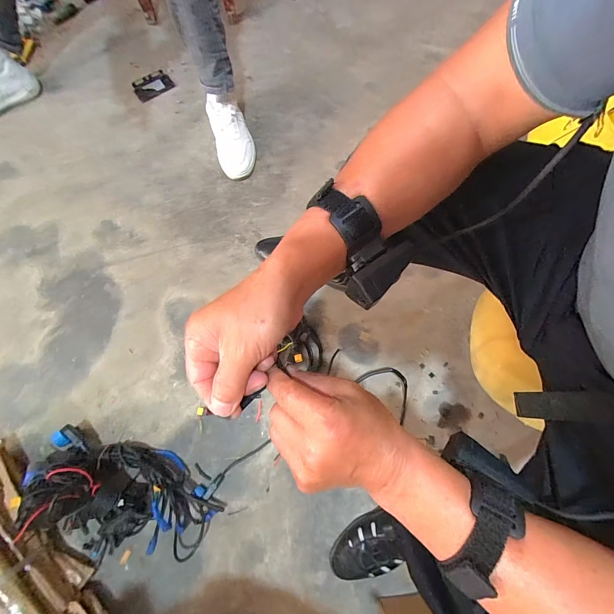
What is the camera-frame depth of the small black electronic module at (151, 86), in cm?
94.6
